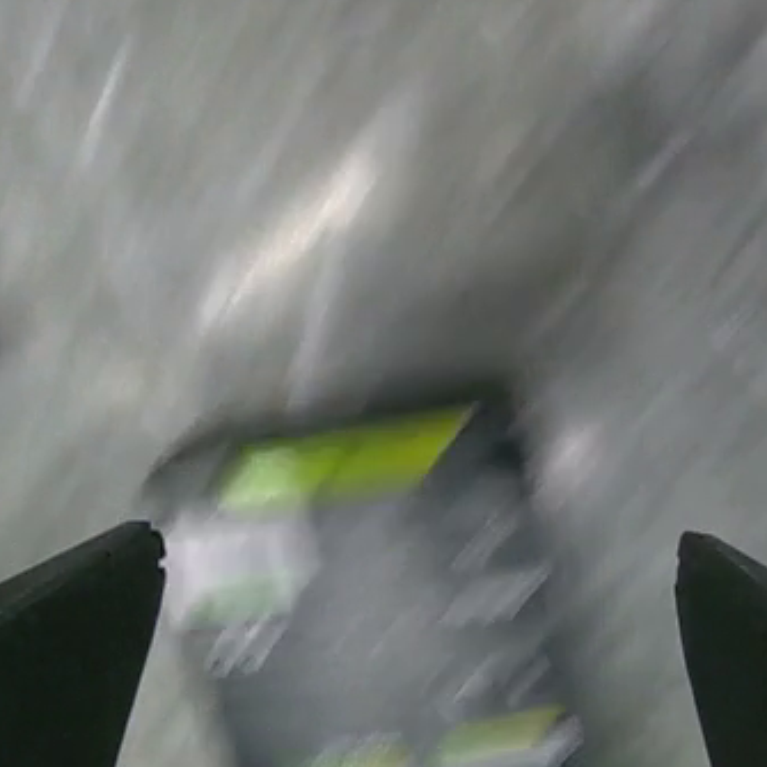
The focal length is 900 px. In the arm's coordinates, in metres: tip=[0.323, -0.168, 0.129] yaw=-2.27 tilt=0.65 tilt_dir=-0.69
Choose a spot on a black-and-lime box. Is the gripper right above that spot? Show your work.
Black-and-lime box: pixel (367, 614)
Where the gripper would land: (432, 457)
Error right in the picture ≈ -0.017 m
Error up in the picture ≈ -0.040 m
Picture right, in the arm's axes = (cos(yaw), sin(yaw)) = (cos(-2.27), sin(-2.27)) = (-0.644, -0.765)
Picture up, in the arm's axes = (-sin(yaw), cos(yaw)) = (0.765, -0.644)
Move = error right · picture right + error up · picture up = -0.017 · (-0.644, -0.765) + (-0.040) · (0.765, -0.644) = (-0.020, 0.039) m
Goal = tip + move = (0.323, -0.168) + (-0.020, 0.039) = (0.303, -0.129) m
Length of the move = √((-0.020)² + 0.039²) = 0.044 m
Lined up (within 0.02 m)? 0.044 ≥ 0.02, so no
